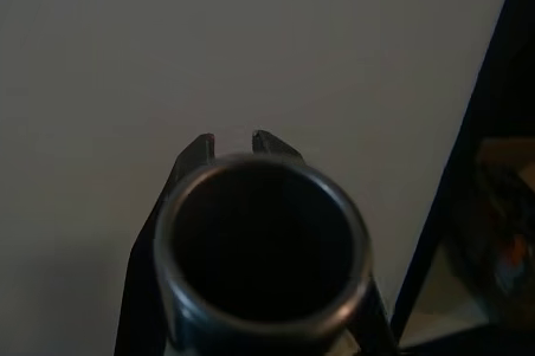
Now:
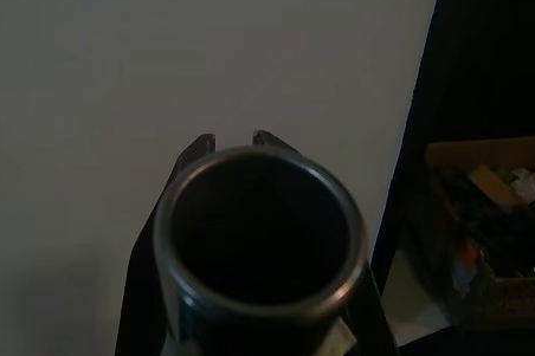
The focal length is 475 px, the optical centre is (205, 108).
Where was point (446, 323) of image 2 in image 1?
[485, 319]
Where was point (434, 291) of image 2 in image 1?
[475, 287]
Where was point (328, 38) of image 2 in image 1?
[387, 27]
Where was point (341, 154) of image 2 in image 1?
[391, 142]
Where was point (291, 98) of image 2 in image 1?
[346, 85]
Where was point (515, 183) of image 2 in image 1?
out of view
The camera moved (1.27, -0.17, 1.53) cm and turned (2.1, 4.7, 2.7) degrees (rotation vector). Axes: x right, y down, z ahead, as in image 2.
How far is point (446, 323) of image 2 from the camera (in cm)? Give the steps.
In image 1: (485, 319)
Lens distortion: small
Without the rotation = (485, 319) rotated by (-2.1, -4.7, -2.7) degrees = (448, 318)
Parallax in y = 318 − 323 = -5 px, too small to triangulate
Estimated depth ≈ 80.9 cm
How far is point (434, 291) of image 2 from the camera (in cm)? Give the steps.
In image 1: (475, 287)
Lens distortion: small
Without the rotation = (475, 287) rotated by (-2.1, -4.7, -2.7) degrees = (437, 287)
Parallax in y = 287 − 291 = -4 px, too small to triangulate
Estimated depth ≈ 84.0 cm
